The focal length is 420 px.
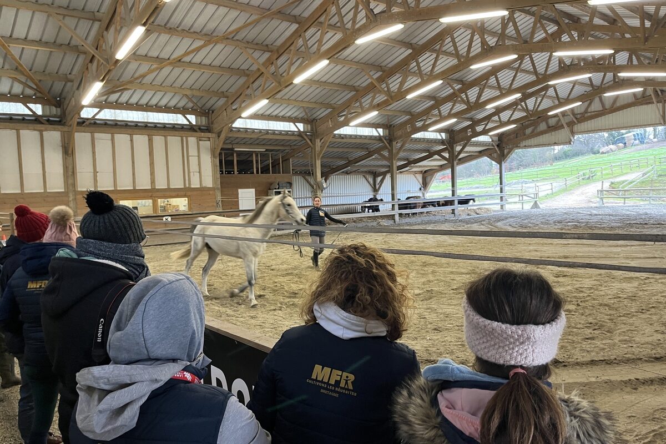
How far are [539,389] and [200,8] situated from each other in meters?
9.71

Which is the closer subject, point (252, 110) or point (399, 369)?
point (399, 369)

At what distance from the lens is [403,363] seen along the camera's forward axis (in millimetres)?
1235

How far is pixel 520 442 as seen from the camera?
2.51 ft

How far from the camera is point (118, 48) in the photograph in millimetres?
7391

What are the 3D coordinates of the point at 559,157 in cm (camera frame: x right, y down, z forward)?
(2009, -570, 3703)

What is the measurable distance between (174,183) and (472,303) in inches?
552

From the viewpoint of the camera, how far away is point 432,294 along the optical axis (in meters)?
5.24

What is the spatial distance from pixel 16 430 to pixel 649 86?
675 inches

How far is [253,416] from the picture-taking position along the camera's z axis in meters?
1.07

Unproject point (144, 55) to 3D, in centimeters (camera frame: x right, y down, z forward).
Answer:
(-446, -393, 984)

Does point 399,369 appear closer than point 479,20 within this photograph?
Yes

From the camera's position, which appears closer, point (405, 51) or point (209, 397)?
point (209, 397)

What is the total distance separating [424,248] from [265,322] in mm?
5592

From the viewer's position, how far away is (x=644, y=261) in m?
6.55

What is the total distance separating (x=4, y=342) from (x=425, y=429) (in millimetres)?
3776

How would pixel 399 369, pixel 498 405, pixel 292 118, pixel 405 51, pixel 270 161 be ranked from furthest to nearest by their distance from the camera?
pixel 270 161, pixel 292 118, pixel 405 51, pixel 399 369, pixel 498 405

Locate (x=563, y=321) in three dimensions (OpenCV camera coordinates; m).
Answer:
(0.52, 0.22, 0.95)

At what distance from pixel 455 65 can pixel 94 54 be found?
8338mm

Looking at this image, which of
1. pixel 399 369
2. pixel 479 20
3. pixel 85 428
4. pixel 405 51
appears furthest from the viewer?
pixel 405 51

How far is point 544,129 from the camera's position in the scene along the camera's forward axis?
71.7ft

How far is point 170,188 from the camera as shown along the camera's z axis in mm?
13625

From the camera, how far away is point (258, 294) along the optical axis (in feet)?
19.5
